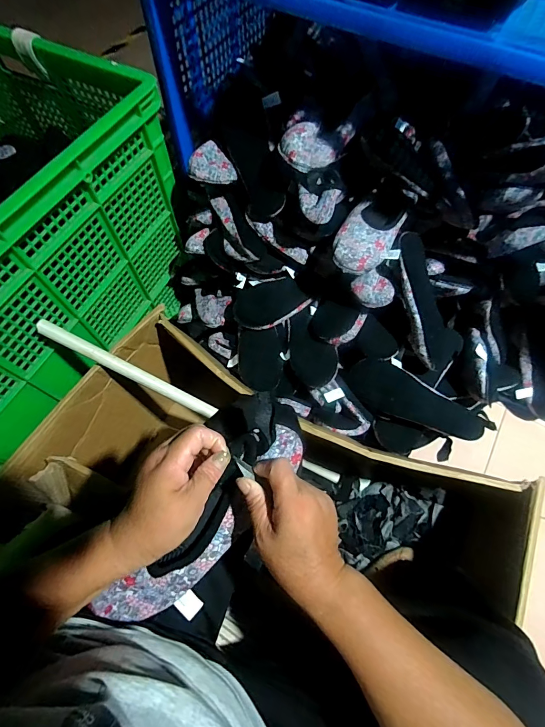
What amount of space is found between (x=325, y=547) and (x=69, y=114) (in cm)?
92.4

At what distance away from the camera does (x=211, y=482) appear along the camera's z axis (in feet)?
1.080

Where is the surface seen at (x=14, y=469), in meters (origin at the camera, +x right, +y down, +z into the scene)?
(-0.412, 0.169, 0.579)

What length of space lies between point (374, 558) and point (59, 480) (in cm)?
61.1

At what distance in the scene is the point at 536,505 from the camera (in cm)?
53.5

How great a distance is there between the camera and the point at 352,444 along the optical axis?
59.7 cm

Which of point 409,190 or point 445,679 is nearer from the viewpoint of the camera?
point 445,679

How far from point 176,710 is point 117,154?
2.379ft

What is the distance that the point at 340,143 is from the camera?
63.8 centimetres

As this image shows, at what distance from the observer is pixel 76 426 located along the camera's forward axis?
26.07 inches

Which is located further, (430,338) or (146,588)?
(430,338)

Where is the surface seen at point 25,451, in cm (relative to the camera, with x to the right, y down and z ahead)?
(-40.0, 14.2, 58.6)

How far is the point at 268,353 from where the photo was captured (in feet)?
2.450

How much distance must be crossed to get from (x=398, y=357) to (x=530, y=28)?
0.512 metres

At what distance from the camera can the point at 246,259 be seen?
2.371 ft

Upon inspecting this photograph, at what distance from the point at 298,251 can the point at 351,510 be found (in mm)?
553

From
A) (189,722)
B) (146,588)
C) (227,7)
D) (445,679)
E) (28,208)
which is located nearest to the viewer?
(189,722)

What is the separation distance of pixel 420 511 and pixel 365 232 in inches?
21.30

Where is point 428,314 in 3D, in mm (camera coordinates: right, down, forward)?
(291, -91, 675)

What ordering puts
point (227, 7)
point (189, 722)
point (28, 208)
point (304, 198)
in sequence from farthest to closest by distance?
point (227, 7), point (304, 198), point (28, 208), point (189, 722)

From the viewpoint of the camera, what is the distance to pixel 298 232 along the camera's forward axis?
72.5 cm

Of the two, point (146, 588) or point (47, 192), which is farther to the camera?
point (47, 192)

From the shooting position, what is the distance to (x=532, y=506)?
0.536m
